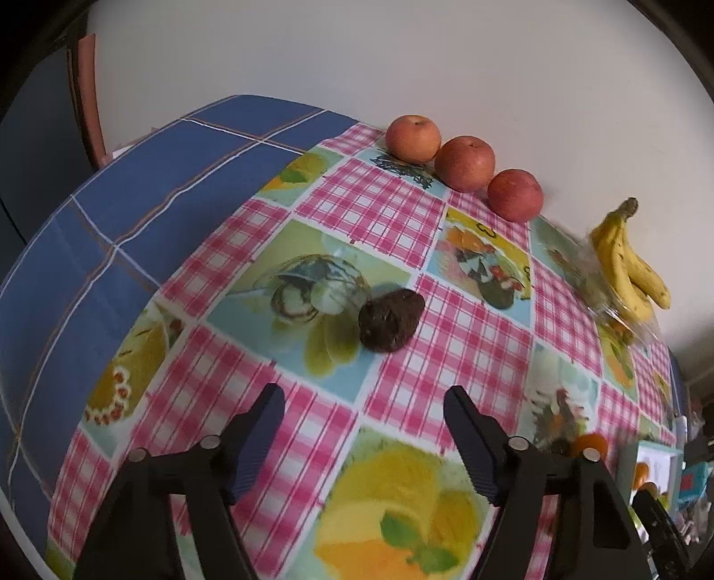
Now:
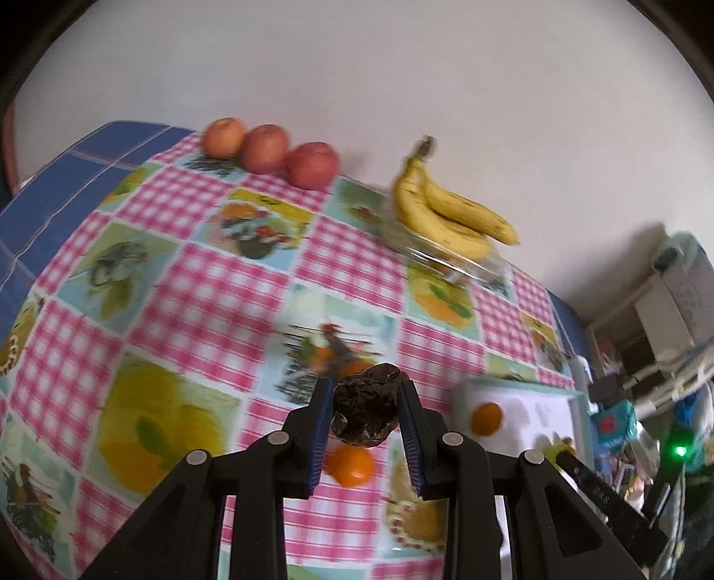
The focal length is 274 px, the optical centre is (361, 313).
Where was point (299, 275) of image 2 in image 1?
[537, 333]
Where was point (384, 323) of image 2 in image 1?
[592, 388]
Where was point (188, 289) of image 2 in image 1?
[436, 341]
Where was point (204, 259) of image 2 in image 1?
[447, 301]
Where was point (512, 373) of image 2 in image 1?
[649, 433]
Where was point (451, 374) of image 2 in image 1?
[621, 435]
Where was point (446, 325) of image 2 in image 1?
[622, 387]
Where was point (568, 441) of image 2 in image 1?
[666, 495]
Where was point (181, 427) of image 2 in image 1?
[439, 515]
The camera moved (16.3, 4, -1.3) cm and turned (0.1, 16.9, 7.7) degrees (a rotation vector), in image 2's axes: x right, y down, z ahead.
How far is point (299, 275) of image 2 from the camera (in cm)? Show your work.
Same point in image 1: (537, 333)
Lens distortion: too large to triangulate
Depth by eye ≈ 27.7 cm
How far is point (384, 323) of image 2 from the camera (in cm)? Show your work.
Same point in image 1: (592, 388)
Lens distortion: too large to triangulate
Depth by eye ≈ 28.9 cm
